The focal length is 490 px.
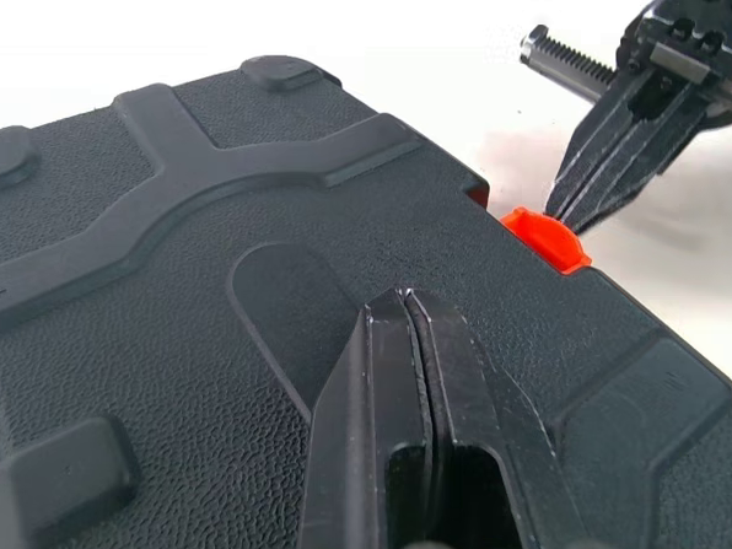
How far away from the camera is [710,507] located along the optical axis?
92mm

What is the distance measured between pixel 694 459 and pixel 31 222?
16.9cm

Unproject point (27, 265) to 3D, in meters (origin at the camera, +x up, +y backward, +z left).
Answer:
(0.002, -0.118, 0.082)

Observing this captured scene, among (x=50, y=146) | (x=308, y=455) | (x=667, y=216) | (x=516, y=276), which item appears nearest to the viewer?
(x=308, y=455)

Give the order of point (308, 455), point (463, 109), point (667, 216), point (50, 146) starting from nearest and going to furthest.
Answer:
point (308, 455) → point (50, 146) → point (667, 216) → point (463, 109)

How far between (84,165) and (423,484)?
14.2 centimetres

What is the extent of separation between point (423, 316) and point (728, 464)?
7.4 centimetres

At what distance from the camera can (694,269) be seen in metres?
0.194

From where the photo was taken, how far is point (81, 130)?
159 millimetres

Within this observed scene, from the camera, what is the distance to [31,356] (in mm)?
102

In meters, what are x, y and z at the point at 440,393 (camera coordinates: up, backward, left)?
(-0.016, -0.063, -0.010)

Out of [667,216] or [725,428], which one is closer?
[725,428]

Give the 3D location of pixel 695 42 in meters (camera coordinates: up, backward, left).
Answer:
(0.074, -0.155, -0.105)

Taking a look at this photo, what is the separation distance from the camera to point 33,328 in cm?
10.6

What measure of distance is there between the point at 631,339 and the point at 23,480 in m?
0.126

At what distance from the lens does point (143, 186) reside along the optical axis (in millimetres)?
138

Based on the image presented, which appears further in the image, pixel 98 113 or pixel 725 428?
pixel 98 113

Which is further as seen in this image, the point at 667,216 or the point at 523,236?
the point at 667,216

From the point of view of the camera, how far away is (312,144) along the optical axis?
0.150m

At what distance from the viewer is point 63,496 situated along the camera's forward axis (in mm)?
82

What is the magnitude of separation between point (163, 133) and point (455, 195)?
94 millimetres

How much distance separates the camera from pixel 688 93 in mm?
160
